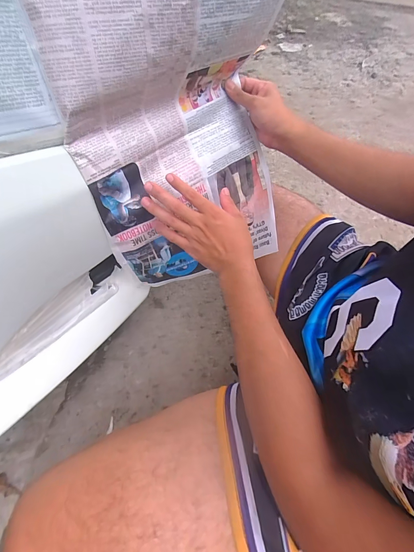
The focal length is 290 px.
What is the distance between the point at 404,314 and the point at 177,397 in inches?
21.01

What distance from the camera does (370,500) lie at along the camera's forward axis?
0.20 metres

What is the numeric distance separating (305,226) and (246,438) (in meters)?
0.34

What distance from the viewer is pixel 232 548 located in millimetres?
314

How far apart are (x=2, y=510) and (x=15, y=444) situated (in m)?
0.09

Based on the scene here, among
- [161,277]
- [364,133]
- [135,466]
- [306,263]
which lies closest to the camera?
[135,466]

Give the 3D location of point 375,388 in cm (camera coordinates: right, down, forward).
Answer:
(11.4, 7.4, 21.2)

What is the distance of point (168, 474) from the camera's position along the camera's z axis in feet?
1.09

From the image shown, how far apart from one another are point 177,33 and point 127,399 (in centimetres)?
64.8

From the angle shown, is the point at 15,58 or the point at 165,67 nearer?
the point at 15,58

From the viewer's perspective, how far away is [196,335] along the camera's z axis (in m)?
0.72

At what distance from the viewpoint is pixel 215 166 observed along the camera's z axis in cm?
45.6

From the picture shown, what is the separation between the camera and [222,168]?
46.3cm

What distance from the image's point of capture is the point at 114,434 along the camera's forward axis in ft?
1.31

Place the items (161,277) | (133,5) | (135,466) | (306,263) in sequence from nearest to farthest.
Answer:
(133,5)
(135,466)
(306,263)
(161,277)

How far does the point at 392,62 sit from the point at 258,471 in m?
2.13

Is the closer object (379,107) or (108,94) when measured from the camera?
(108,94)

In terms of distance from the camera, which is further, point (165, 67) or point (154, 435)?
point (154, 435)

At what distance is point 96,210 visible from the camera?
37.7 centimetres

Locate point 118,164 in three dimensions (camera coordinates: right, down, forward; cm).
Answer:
(-11.9, -15.2, 36.1)

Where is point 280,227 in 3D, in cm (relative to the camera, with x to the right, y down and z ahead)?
(14.0, -9.8, 54.3)

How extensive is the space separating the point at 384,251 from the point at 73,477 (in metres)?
0.52

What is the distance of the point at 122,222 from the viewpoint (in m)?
0.42
